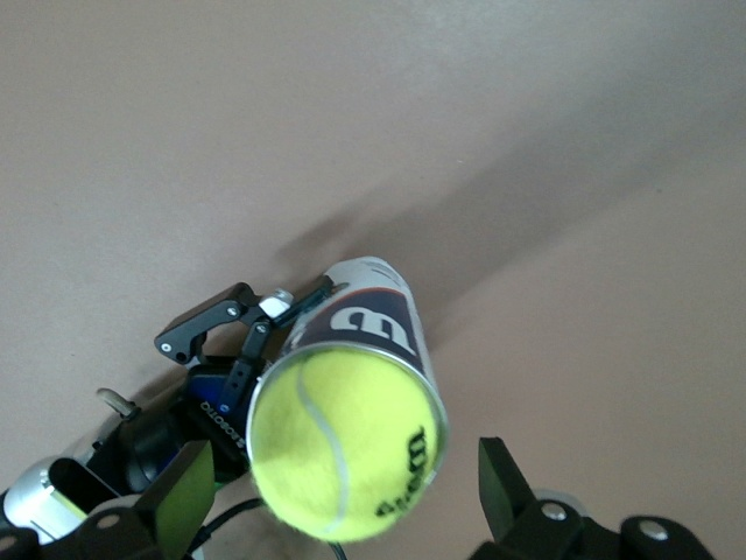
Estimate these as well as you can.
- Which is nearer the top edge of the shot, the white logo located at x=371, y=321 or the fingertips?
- the white logo located at x=371, y=321
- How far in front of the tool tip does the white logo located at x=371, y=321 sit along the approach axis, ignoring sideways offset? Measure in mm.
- 34 mm
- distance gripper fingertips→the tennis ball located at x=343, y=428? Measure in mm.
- 10 mm
